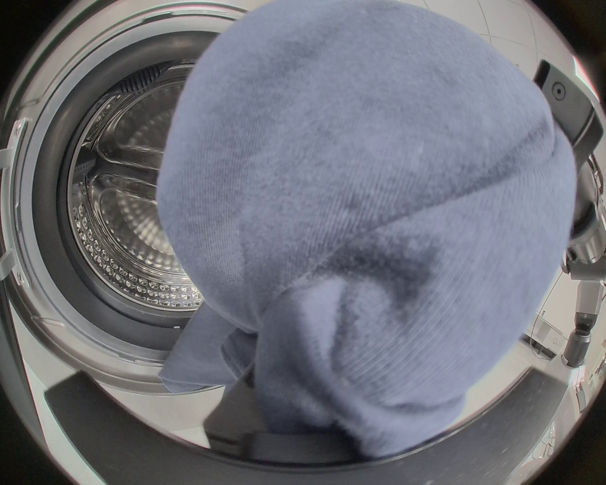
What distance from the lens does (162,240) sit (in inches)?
12.39
